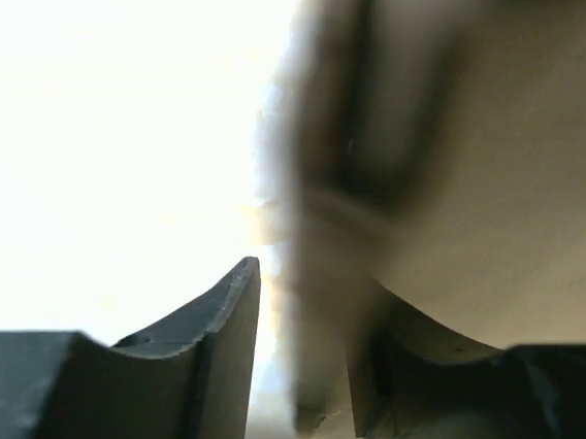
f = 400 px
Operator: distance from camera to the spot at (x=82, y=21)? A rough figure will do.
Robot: It's about 0.29 meters away.
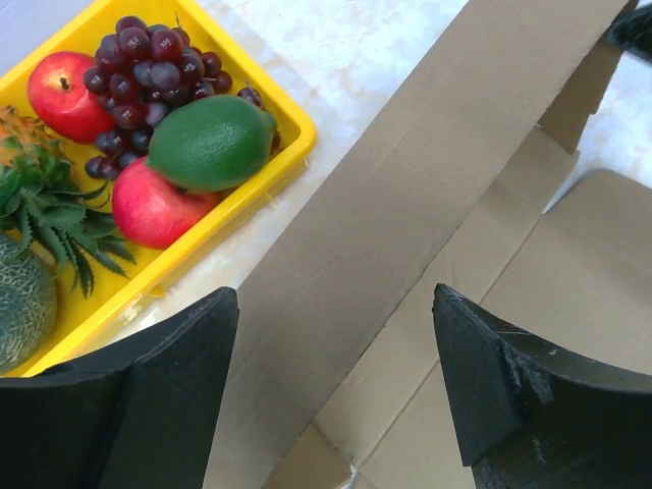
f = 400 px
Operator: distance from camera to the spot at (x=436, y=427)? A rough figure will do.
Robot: It's about 0.30 meters away.
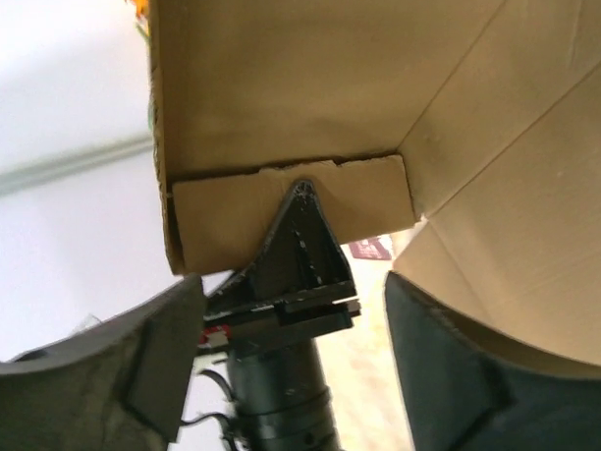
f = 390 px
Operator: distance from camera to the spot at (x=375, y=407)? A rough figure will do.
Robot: It's about 0.51 meters away.
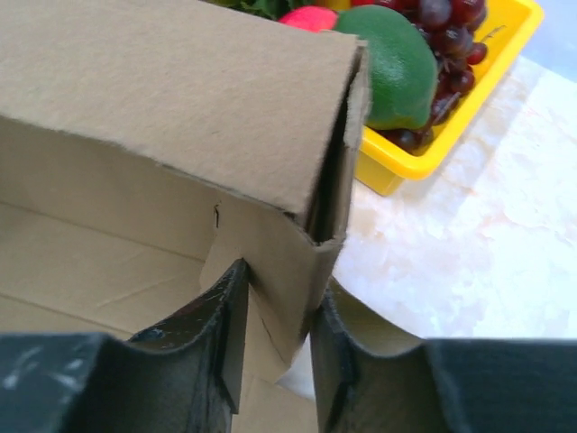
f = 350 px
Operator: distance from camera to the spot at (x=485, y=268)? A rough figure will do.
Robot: It's about 0.27 meters away.
